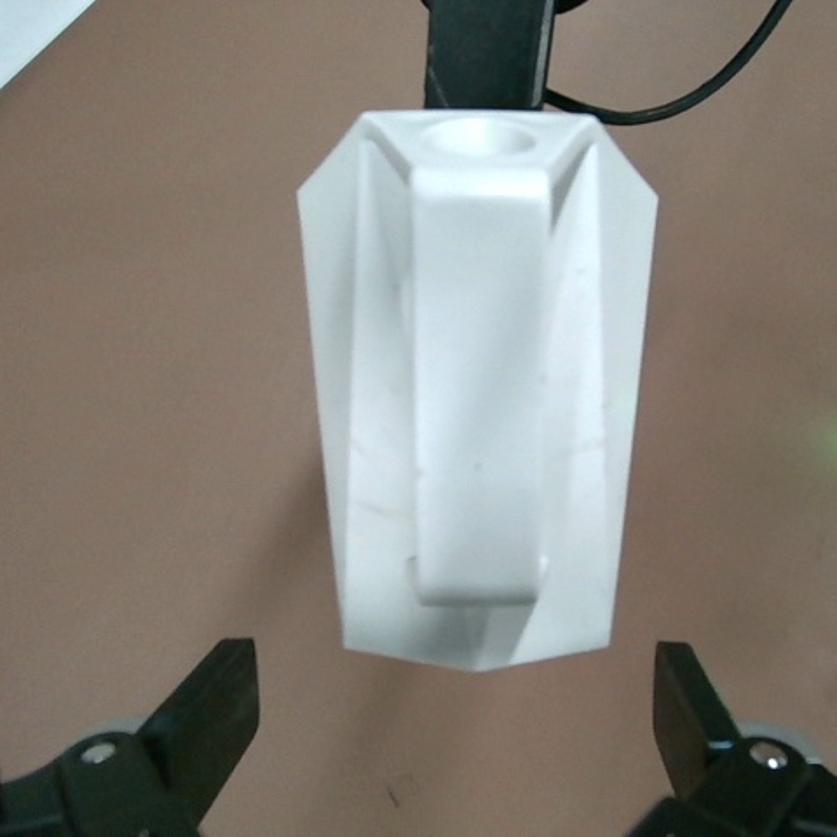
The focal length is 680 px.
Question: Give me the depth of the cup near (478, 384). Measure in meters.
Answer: 0.143

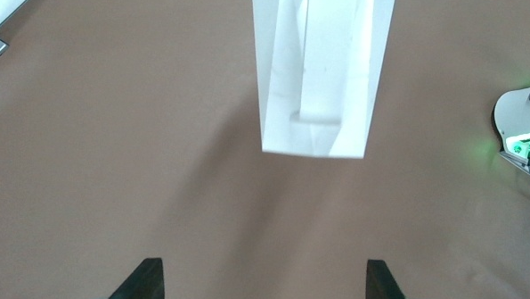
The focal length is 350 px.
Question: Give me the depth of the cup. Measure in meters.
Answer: 0.241

